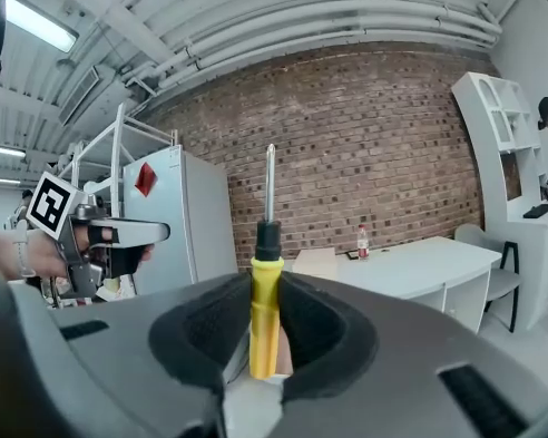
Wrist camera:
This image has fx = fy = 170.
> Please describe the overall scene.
The view shows an indoor room with a brick wall, a white table and exposed white pipes along the ceiling. A screwdriver stands upright in the foreground between the dark gripper fingers. At the left, a hand holds a device bearing a black and white square marker, in front of a tall pale cabinet or refrigerator.
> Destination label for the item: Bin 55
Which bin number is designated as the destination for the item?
Bin 55.
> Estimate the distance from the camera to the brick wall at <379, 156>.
114.2 centimetres.
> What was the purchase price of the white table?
The photo cannot show this.
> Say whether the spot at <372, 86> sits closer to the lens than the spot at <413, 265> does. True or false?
False.
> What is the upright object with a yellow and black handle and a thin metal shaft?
It is a screwdriver.
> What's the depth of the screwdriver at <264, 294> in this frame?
11.3 centimetres.
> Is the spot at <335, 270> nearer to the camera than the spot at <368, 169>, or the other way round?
The spot at <335, 270>.
